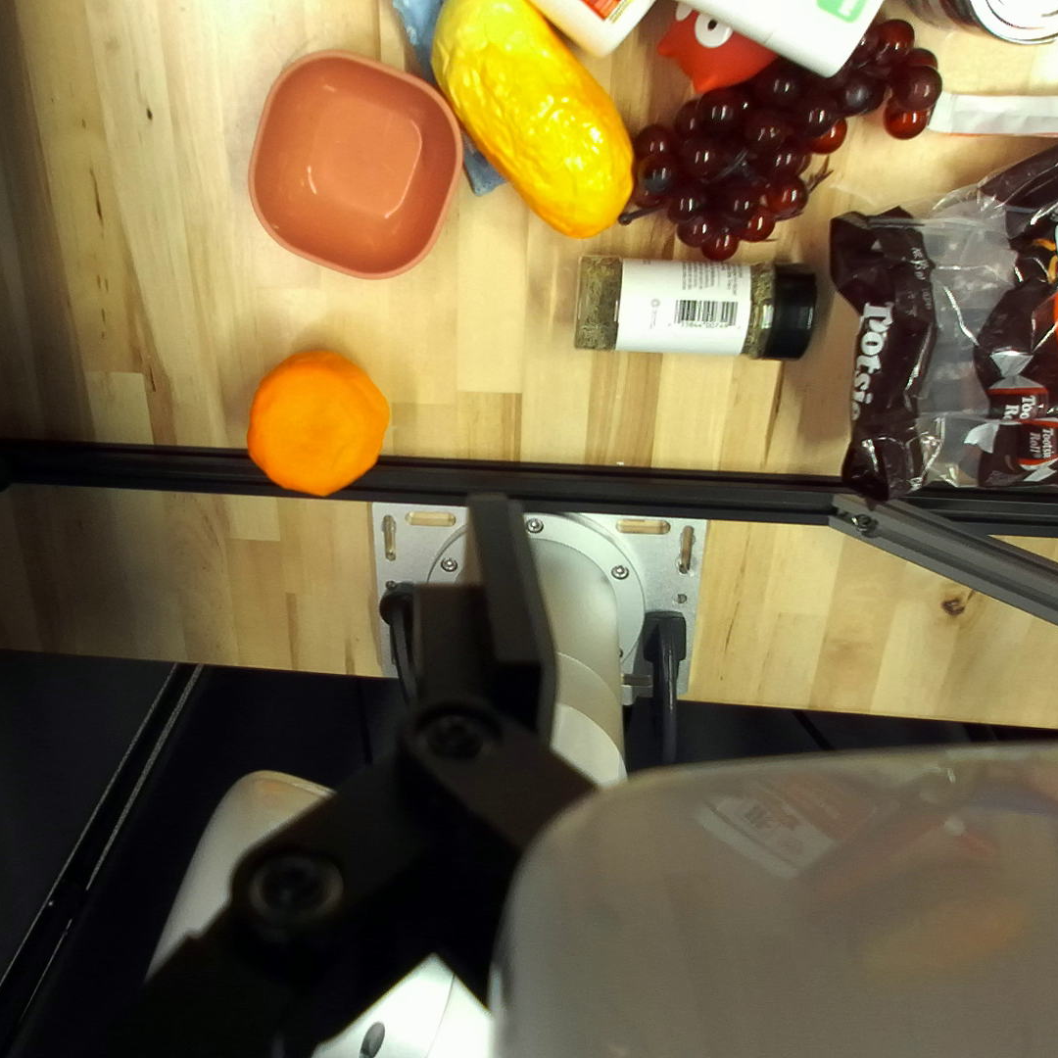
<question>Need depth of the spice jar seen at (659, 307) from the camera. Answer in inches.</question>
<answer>18.6 inches.</answer>
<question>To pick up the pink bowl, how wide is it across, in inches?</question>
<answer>3.8 inches.</answer>
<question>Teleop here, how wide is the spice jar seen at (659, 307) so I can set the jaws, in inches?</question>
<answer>1.6 inches.</answer>
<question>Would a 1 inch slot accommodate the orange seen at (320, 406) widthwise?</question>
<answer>No.</answer>
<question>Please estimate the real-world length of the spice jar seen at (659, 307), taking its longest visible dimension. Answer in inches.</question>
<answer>4.2 inches.</answer>
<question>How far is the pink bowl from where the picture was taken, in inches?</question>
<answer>19.2 inches.</answer>
